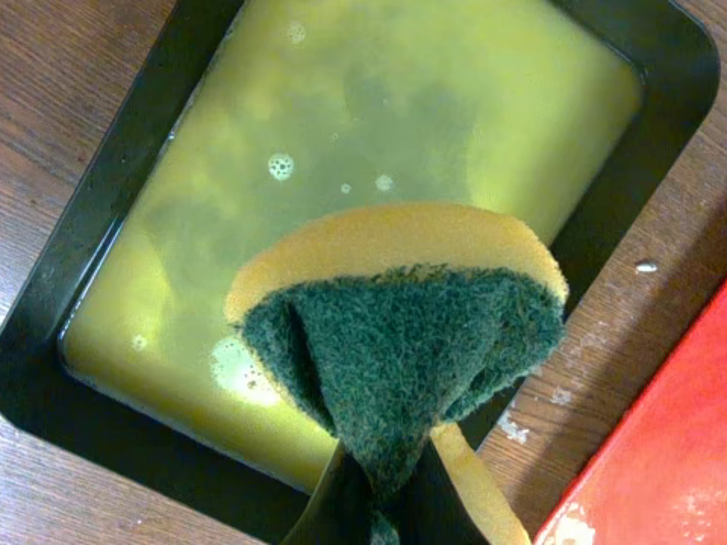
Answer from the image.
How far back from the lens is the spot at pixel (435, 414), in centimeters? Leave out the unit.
7.5
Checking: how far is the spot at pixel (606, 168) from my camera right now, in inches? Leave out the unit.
8.9
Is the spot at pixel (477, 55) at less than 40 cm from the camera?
Yes.
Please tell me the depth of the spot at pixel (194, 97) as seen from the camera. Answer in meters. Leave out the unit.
0.214
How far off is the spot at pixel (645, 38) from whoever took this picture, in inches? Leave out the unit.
7.8
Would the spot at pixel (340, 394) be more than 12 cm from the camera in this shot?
No.
